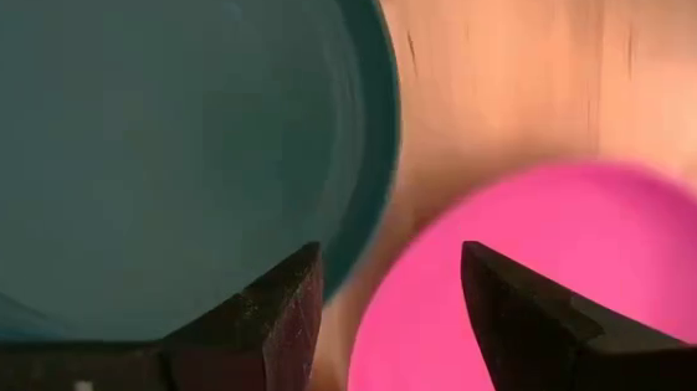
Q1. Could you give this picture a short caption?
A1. Two round dishes below a robot's gripper

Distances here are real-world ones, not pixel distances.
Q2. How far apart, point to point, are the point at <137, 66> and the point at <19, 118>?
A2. Close to 49 millimeters.

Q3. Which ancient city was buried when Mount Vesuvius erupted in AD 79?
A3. The Roman city of Pompeii was buried by the eruption.

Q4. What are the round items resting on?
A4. They are resting on a light wooden surface.

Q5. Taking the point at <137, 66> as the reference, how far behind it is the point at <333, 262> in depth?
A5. It's 28 millimeters farther away.

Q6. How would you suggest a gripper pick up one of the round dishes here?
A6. Pinch it gently by the rim.

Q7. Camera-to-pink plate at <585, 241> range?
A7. 194 millimeters or so.

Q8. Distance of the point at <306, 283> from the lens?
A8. It's 82 millimeters away.

